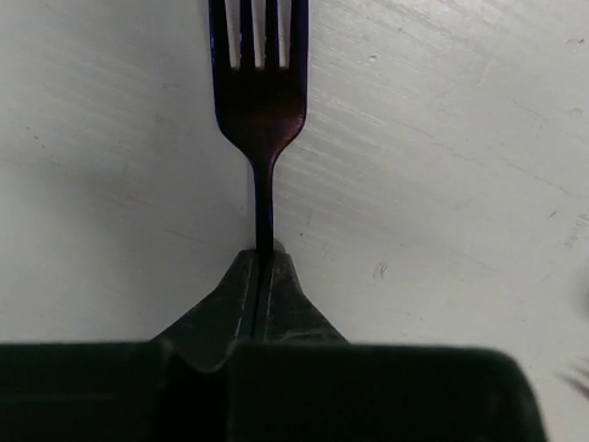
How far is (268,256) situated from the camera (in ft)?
0.457

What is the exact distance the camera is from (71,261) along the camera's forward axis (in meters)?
0.146

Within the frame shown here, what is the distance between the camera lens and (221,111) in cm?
12.0

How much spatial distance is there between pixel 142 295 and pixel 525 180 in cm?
12.5

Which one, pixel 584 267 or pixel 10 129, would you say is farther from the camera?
pixel 584 267

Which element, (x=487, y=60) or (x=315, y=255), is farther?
(x=315, y=255)

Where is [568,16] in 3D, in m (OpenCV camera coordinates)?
(0.069, -0.052, 0.119)

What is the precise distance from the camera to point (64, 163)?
0.128 metres

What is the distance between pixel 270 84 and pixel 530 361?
15.0 cm

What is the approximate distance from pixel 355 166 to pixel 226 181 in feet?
0.121

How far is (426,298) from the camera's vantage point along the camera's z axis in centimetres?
16.6

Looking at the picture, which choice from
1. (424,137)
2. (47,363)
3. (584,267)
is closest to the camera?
(47,363)

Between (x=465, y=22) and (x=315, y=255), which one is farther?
(x=315, y=255)

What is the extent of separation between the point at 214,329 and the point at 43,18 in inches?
3.30

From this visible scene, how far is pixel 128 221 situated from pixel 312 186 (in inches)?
2.18

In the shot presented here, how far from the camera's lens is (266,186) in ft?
0.434

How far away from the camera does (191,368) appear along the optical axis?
0.137ft

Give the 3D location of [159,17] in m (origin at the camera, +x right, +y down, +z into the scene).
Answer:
(-0.032, -0.048, 0.111)

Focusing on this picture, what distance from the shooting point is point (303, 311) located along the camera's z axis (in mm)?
96

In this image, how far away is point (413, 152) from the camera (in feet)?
0.445

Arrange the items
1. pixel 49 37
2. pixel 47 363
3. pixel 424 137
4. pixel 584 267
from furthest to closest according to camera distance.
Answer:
pixel 584 267, pixel 424 137, pixel 49 37, pixel 47 363

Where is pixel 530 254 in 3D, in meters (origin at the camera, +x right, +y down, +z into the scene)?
(0.078, 0.011, 0.159)

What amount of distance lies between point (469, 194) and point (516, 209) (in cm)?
1.7
